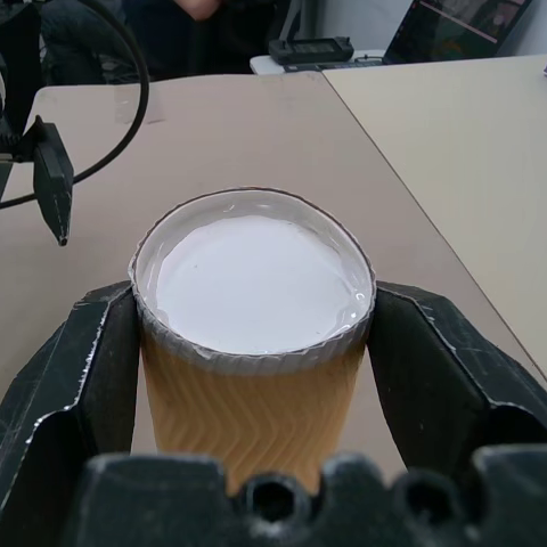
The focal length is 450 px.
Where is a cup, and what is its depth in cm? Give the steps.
Position in the image: (254, 287)
Opposite edges: (142, 342), (365, 338)
Span in the image = √((365 − 142)² + (342 − 338)²) = 223 px
Actual span ≈ 4.8 cm
Distance = focal length × actual span ÷ span in the image = 450 × 4.8 ÷ 223 = 9.7 cm
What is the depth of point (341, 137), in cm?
52.4
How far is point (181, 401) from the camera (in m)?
0.097
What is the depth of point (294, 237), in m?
0.111
